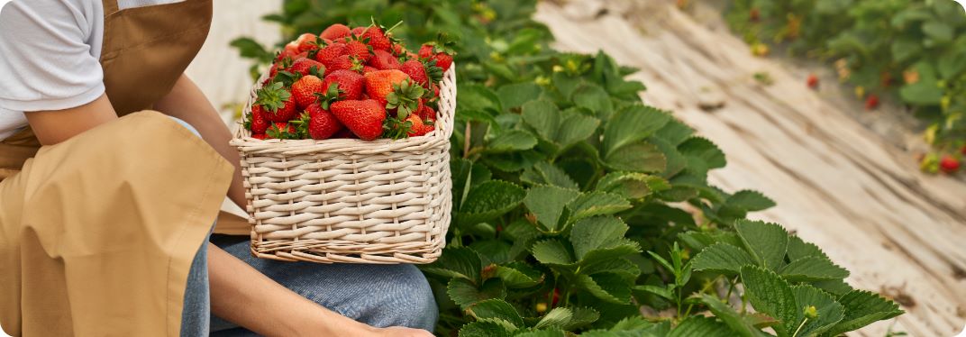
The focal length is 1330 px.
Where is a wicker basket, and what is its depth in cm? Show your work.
Position in the image: (350, 194)
Endpoints: (249, 205), (451, 183)
Size in the image = sqrt((451 - 249)^2 + (205 - 183)^2) = 203 px
Actual size: about 24.0 cm
Distance from the camera = focal length * actual size / size in the image = 1330 * 24.0 / 203 = 157.2 cm
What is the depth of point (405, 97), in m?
1.57
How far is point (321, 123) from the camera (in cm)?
154.9
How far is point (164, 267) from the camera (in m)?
1.40
